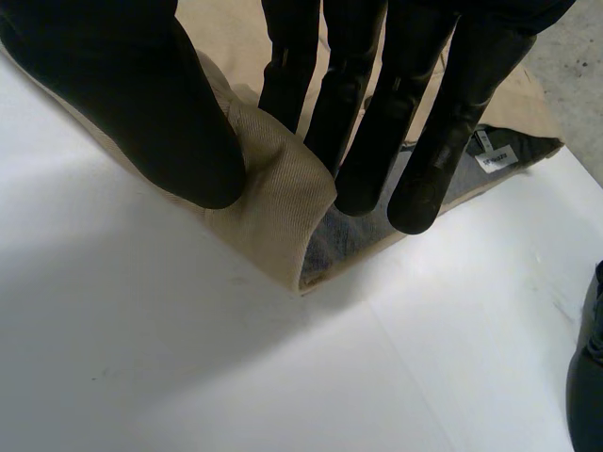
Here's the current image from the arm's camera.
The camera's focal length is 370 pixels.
> How far apart, point to point, are the spot at [590, 149] and the spot at [448, 242]? Measure in metres. Return JSON.
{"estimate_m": 0.466}
> Of the spot at [568, 88] and the spot at [450, 363], is the latter farther from the camera? Return JSON.
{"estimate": false}
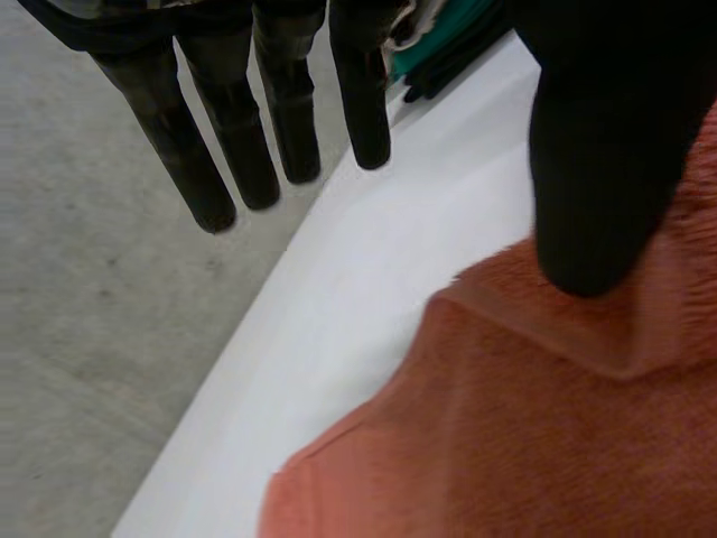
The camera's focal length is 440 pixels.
> How far apart, point to point, are the dark green cloth at [449, 49] and the spot at [337, 386]? Measure in metres. Return JSON.
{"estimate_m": 0.409}
> Of the spot at [27, 382] and the spot at [337, 386], is the latter farther from the camera? Return JSON.
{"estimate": false}
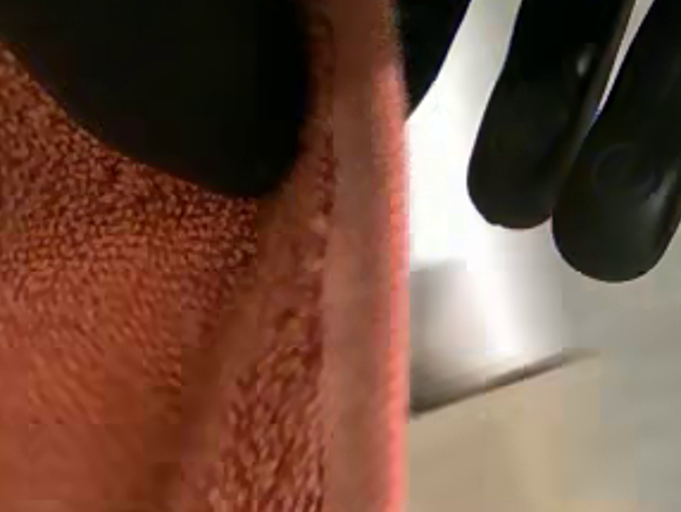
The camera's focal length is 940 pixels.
> How far apart, point to point, are the spot at [625, 396] and the spot at [655, 329]? Measure in metres. Return JSON.
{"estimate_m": 0.054}
> Of the spot at [625, 396] and the spot at [436, 339], is the latter farther from the camera? Return JSON.
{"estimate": false}
